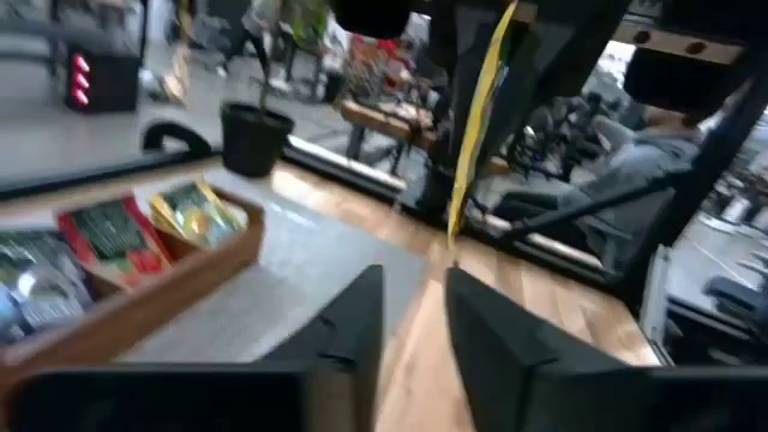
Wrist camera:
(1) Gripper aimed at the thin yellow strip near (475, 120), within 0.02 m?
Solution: No
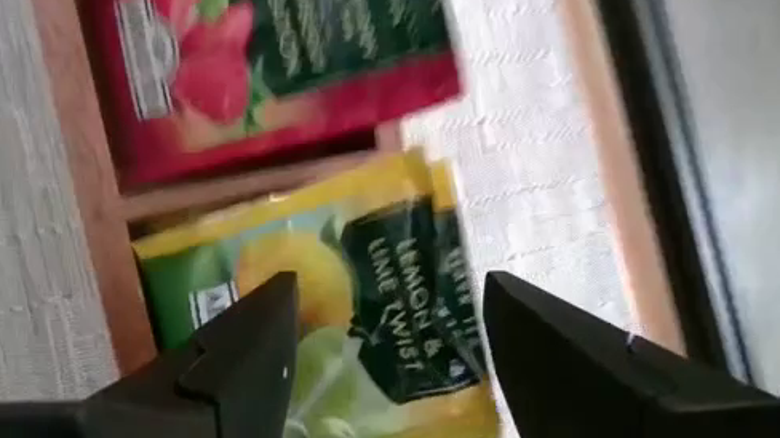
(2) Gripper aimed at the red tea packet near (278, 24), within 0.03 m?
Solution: No
